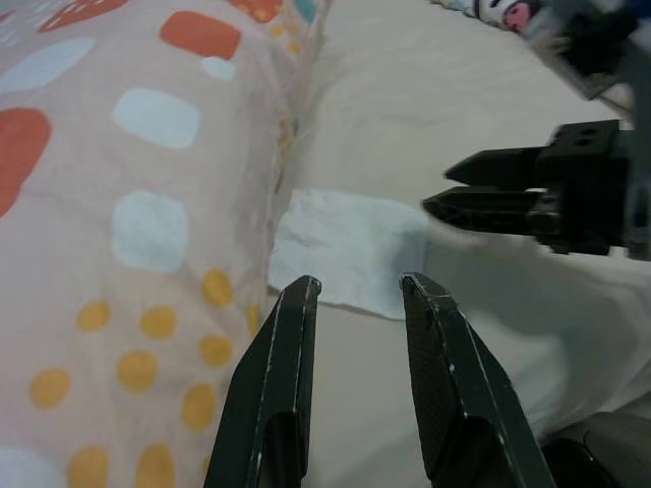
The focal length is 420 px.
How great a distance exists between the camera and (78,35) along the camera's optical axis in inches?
10.51

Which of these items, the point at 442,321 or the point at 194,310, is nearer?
the point at 442,321

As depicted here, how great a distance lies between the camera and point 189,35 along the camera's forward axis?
0.276 meters

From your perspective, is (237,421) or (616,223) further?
(616,223)

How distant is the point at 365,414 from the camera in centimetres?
22.5

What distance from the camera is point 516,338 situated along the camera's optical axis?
0.249 metres

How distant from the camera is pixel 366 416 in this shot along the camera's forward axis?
22.5cm

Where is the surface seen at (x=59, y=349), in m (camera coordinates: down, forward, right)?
(0.038, 0.147, -0.095)

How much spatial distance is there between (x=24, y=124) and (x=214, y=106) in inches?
3.70

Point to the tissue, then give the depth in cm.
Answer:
(351,250), 29.8 cm

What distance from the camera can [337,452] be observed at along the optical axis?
21.4 centimetres

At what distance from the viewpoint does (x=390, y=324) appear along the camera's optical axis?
0.851ft

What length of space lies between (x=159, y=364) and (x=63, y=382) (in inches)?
1.20

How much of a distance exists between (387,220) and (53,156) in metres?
0.213

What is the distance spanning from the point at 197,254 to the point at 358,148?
0.232 m

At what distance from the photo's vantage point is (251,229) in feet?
0.721

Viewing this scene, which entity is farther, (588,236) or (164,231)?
(588,236)

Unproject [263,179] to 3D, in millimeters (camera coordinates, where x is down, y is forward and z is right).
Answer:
(-37, 251, -39)
